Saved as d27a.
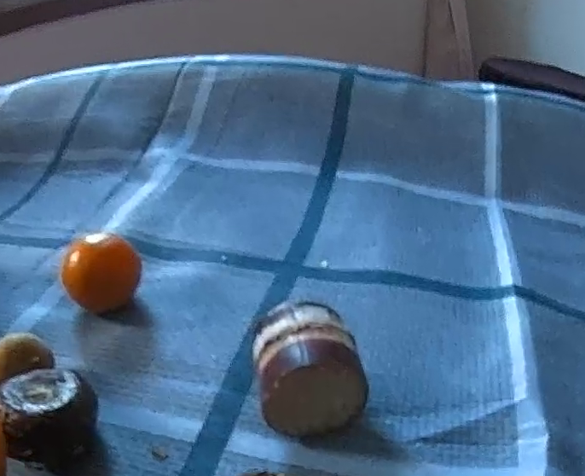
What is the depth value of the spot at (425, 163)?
33.3 cm
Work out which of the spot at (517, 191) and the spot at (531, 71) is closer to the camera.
the spot at (517, 191)
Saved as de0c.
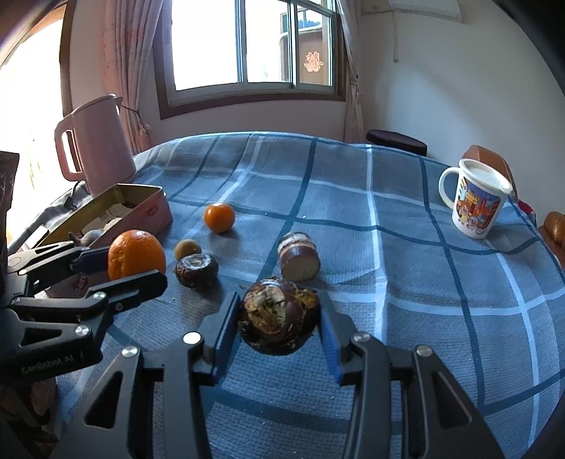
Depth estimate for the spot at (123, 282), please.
9.9 cm
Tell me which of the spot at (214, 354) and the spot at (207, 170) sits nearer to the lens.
the spot at (214, 354)
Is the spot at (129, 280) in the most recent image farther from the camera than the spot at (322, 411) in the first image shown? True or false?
false
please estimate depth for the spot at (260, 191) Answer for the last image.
31.4 cm
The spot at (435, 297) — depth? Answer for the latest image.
15.8 cm
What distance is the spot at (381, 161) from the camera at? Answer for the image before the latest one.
33.7 cm
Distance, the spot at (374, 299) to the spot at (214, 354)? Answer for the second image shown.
13.7 cm
